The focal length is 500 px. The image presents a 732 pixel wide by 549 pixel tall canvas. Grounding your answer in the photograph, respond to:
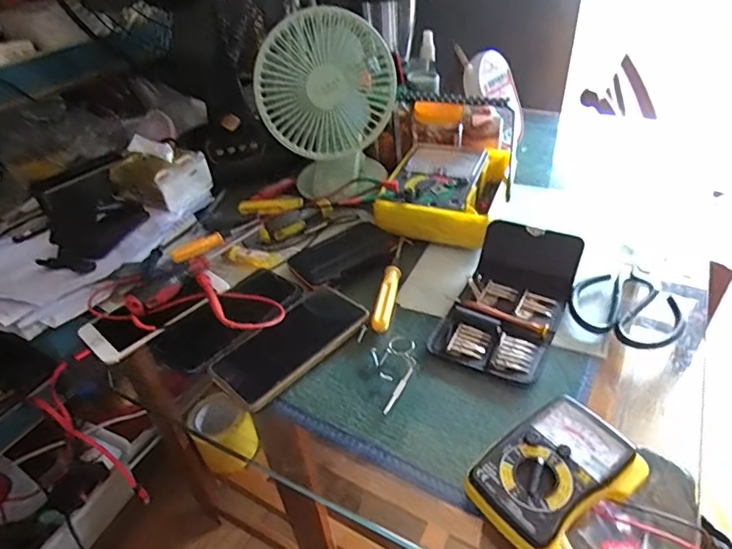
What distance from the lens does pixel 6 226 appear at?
0.659 metres

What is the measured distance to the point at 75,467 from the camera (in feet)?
3.058

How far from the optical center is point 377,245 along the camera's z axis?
2.032ft

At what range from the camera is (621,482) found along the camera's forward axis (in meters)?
0.351

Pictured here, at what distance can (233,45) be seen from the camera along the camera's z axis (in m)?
0.770

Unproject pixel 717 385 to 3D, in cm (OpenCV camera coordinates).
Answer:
(84.3, 26.7, 121.2)

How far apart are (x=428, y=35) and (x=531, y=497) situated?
724 millimetres

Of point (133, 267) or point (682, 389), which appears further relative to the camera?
point (682, 389)

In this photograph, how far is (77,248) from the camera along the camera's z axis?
2.053 feet

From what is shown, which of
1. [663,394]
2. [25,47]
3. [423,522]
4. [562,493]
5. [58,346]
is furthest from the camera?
[663,394]

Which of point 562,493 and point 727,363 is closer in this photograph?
point 562,493

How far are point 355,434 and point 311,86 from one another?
0.397 m

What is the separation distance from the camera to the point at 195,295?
0.552 metres

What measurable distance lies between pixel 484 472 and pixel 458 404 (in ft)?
0.295

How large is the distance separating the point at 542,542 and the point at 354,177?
20.20 inches

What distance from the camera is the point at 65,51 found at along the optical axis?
0.743m

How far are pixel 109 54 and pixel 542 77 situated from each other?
3.107 ft

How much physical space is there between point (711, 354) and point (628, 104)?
0.657m

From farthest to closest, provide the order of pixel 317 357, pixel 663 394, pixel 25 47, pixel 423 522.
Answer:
pixel 663 394, pixel 423 522, pixel 25 47, pixel 317 357

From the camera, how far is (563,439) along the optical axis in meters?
0.377

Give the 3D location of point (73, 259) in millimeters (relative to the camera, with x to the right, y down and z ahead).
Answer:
(-374, -19, 627)

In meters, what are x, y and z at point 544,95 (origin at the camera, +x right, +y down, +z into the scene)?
(0.436, -0.437, 1.227)

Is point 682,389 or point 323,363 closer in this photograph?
point 323,363
